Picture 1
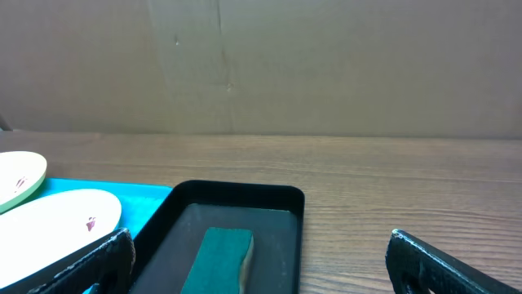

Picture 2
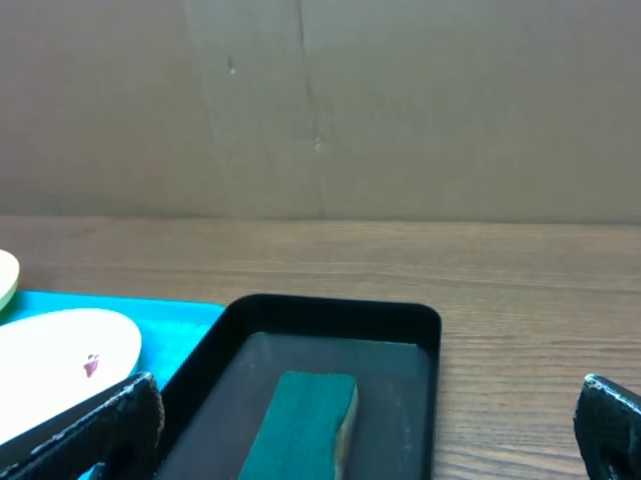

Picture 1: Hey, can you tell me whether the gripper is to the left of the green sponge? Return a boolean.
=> false
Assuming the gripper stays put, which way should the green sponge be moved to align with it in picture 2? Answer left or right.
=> right
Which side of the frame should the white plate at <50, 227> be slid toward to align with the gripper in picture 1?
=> right
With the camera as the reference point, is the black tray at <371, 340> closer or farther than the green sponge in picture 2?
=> farther
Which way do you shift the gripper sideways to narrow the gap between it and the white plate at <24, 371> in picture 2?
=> left
